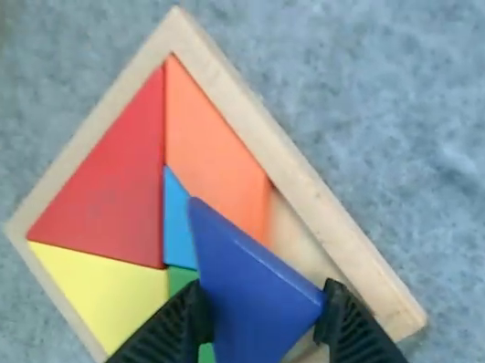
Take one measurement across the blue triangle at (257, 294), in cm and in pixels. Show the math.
Physical size ~ 3.1 cm
Endpoints: (211, 304), (312, 284)
Apparent size = sqrt((312 - 211)**2 + (304 - 284)**2) = 103 px
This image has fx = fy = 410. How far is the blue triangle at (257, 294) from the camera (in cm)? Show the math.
Depth = focal length * physical size / apparent size = 410 * 3.1 / 103 = 12.3 cm
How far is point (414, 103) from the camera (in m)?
0.11
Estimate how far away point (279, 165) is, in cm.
12.2
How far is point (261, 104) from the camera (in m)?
0.13
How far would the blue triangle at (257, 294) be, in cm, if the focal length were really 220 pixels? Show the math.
Depth = focal length * physical size / apparent size = 220 * 3.1 / 103 = 6.6 cm
